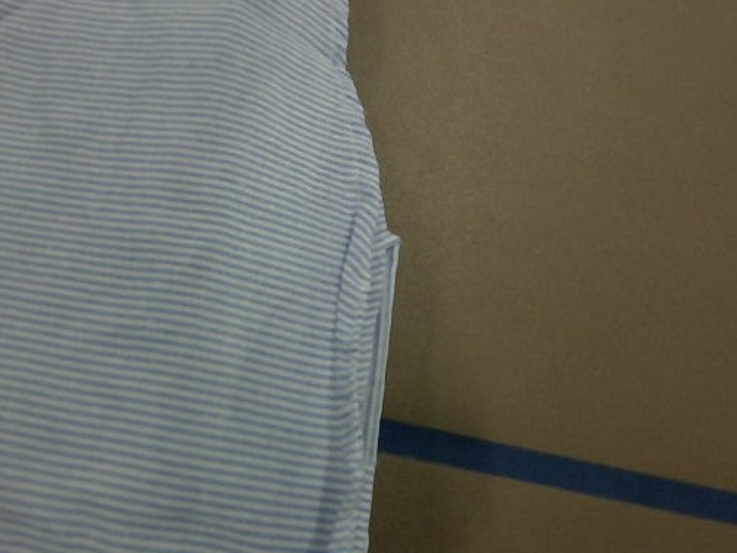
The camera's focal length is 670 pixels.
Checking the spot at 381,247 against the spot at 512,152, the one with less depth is the spot at 381,247.
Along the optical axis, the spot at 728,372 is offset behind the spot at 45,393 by 6.7 cm.
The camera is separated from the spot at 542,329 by 22.0 cm.
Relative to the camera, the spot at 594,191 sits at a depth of 23.8 cm.
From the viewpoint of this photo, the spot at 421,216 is 22.1 cm away.
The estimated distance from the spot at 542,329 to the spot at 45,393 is 14.7 cm.
